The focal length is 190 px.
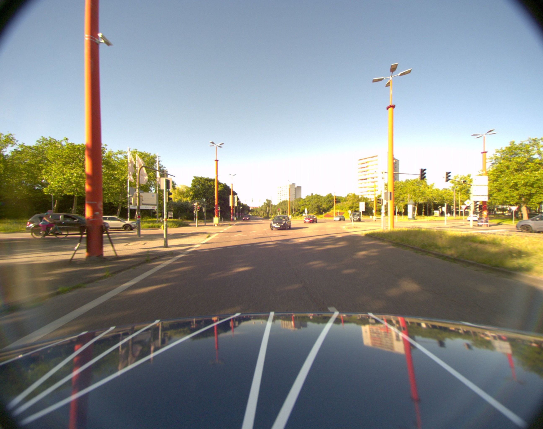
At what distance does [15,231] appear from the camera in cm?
1864

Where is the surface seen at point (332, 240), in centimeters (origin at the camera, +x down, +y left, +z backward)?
(142, -355, -1126)

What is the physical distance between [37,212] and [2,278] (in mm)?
57980

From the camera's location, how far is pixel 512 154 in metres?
38.4

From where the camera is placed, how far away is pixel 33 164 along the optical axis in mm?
29855

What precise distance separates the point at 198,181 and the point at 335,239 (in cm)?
5802

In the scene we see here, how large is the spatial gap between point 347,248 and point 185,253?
7.47 meters

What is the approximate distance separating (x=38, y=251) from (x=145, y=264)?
24.4ft

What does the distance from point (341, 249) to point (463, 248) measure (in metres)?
4.04

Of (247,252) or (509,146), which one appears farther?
(509,146)

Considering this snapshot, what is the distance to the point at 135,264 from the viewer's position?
22.0 feet

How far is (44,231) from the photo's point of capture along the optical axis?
493 inches

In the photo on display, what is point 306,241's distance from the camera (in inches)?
443

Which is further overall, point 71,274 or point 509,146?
point 509,146

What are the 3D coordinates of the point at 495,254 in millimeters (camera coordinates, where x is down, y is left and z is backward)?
(1148, -6701, -5741)

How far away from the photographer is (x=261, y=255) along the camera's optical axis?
7916 mm

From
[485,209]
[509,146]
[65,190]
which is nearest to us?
[65,190]

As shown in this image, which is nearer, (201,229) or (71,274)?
(71,274)

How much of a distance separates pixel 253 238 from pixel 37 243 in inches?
494

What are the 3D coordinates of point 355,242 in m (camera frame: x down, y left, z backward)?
(1.39, -4.46, -10.23)

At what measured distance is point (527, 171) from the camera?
3625 centimetres

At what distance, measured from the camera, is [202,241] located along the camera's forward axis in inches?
500

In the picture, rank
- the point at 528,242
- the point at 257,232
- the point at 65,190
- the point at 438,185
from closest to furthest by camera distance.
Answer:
the point at 528,242 → the point at 257,232 → the point at 65,190 → the point at 438,185
